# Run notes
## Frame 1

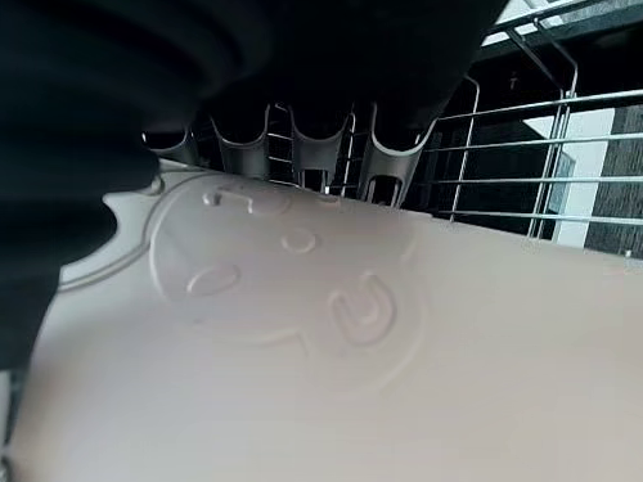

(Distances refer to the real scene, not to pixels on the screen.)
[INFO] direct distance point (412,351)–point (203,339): 1.6 inches
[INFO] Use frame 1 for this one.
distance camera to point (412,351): 3.0 inches
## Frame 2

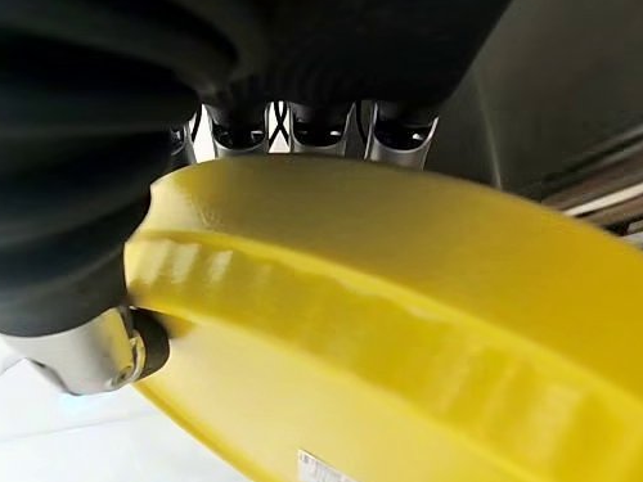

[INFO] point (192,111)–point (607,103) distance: 7.4 inches
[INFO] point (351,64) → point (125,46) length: 1.5 inches
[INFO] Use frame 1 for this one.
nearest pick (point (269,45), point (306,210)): Point (269,45)
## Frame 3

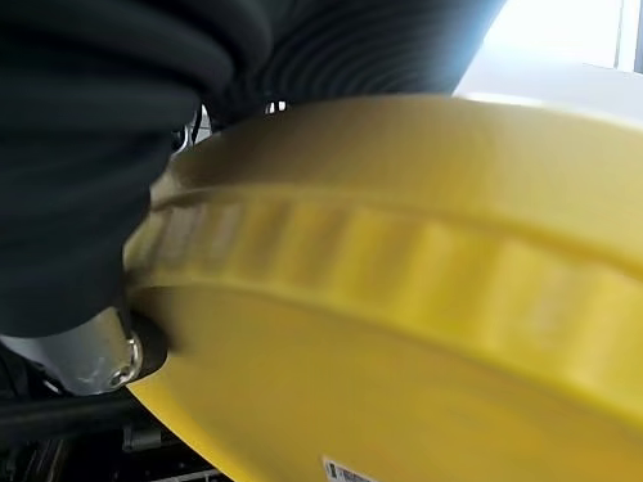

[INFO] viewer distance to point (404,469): 5.1 inches
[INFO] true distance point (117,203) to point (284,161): 1.2 inches
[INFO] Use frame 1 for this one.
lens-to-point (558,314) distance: 3.2 inches
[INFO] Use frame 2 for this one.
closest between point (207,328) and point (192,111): Point (192,111)
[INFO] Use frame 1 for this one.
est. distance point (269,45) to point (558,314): 2.8 inches
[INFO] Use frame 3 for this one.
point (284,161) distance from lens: 2.9 inches
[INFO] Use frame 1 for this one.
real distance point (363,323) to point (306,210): 1.1 inches
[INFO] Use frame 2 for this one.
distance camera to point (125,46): 1.7 inches
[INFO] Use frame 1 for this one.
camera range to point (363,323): 3.1 inches
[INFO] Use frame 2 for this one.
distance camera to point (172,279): 3.1 inches
